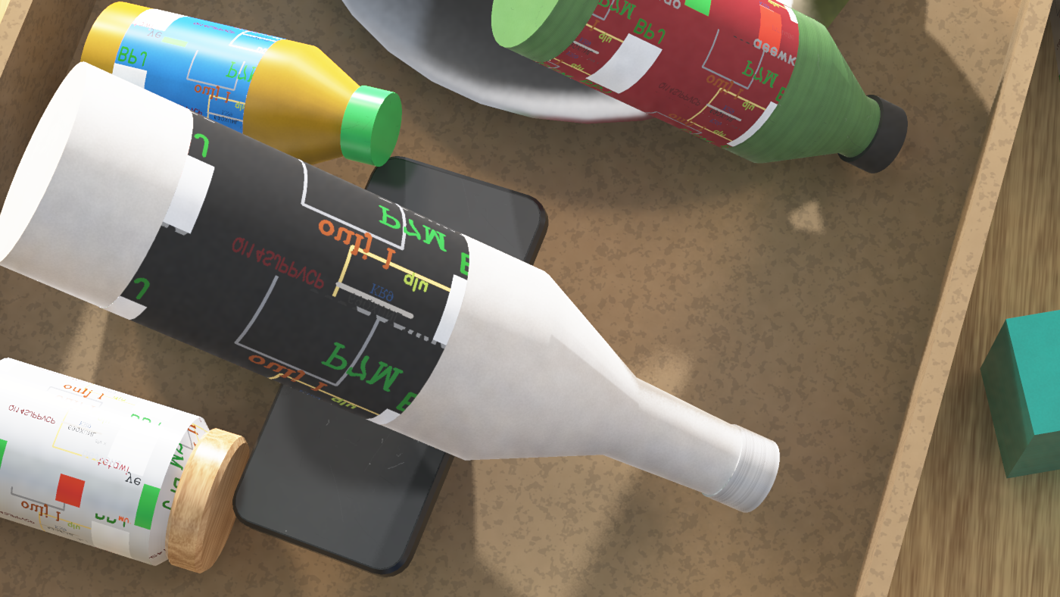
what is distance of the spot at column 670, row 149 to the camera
Around 1.066 metres
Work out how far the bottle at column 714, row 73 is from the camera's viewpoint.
Around 0.973 metres
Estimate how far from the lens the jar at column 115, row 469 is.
Around 0.962 metres
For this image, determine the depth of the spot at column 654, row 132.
Around 1.068 metres
